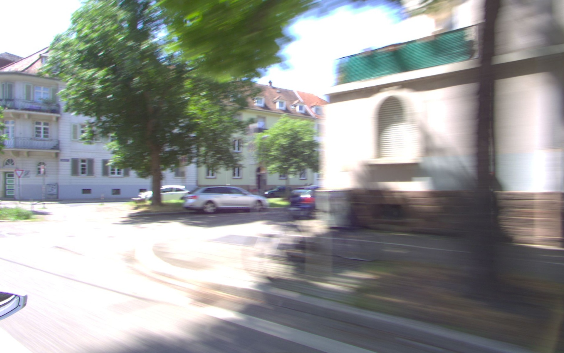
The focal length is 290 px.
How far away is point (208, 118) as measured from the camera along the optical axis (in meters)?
18.0

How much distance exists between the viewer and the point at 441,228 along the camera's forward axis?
7248 mm

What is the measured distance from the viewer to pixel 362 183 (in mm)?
8399

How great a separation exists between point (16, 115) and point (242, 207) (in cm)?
2533

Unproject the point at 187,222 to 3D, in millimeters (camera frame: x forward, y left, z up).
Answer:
(11659, 3843, -1576)

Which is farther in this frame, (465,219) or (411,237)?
(411,237)

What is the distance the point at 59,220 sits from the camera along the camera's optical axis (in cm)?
1267

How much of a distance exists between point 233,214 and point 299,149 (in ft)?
30.7

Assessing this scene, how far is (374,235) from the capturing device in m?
7.31

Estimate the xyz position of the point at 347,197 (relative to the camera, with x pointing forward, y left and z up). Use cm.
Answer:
(832, -188, -44)

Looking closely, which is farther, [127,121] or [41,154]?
[41,154]

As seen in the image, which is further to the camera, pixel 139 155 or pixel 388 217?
pixel 139 155

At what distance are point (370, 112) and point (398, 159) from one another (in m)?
1.51

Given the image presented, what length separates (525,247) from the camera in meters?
6.26

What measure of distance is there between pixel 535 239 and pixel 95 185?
111 ft

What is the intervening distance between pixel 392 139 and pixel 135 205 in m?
16.0

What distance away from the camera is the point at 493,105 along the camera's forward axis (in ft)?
10.1

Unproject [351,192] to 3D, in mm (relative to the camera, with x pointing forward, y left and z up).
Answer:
(8498, -2039, -292)

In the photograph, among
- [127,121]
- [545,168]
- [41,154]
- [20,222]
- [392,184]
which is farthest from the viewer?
[41,154]

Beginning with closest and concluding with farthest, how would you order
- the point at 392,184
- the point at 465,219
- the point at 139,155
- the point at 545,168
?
1. the point at 465,219
2. the point at 545,168
3. the point at 392,184
4. the point at 139,155

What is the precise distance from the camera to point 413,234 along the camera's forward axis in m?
7.60

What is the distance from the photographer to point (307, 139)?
73.3ft

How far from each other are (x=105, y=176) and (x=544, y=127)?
33737 mm
